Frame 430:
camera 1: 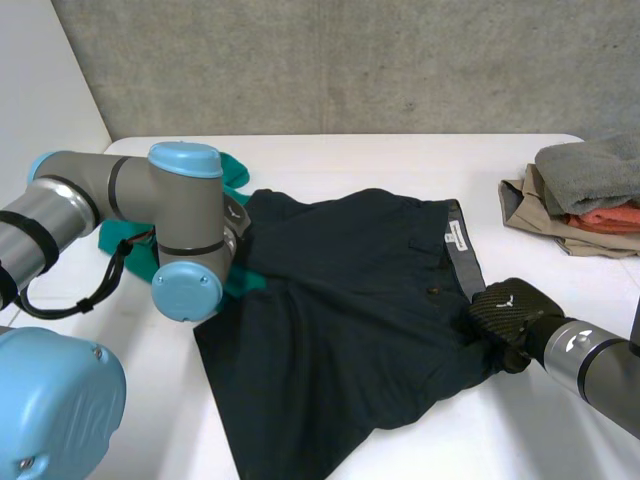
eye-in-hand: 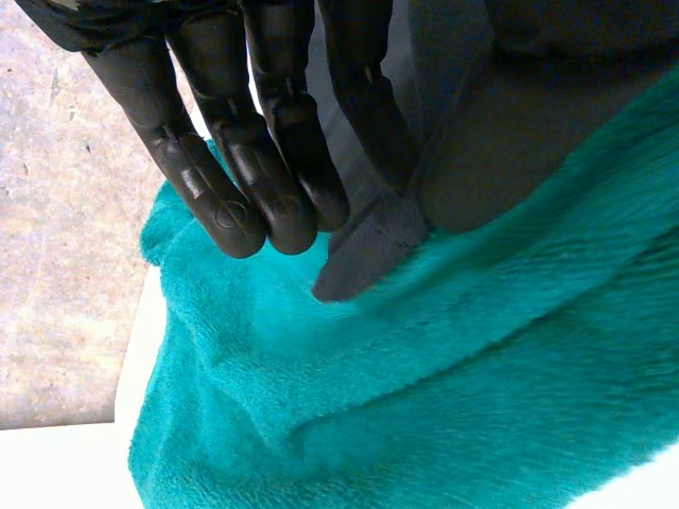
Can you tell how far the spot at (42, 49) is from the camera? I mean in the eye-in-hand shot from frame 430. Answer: about 0.436 m
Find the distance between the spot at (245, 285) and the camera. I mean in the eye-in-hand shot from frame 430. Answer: about 0.239 m
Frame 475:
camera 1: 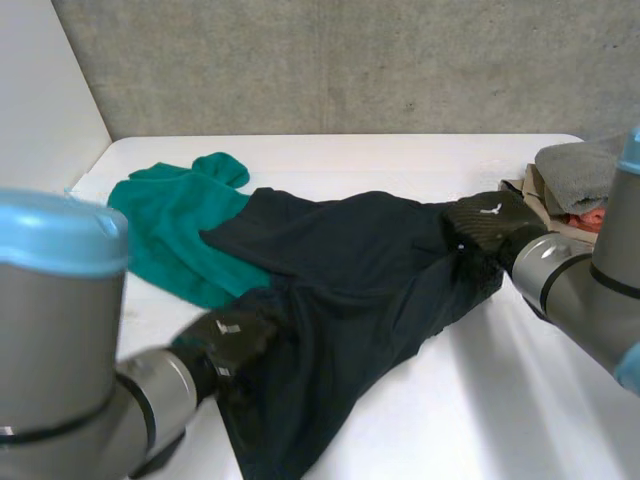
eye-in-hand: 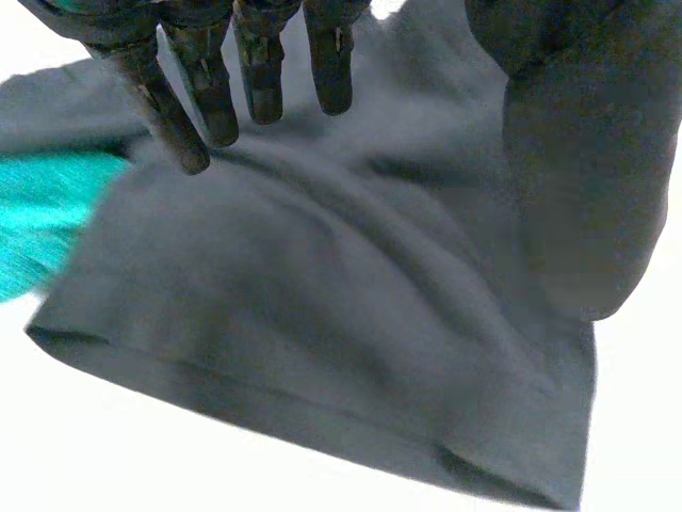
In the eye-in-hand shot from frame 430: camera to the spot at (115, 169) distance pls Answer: about 0.506 m
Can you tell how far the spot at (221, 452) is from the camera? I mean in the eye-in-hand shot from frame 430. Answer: about 0.223 m
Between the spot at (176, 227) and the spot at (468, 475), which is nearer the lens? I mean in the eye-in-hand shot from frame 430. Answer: the spot at (468, 475)
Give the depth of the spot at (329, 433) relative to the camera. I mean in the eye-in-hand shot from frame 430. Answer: about 0.170 m
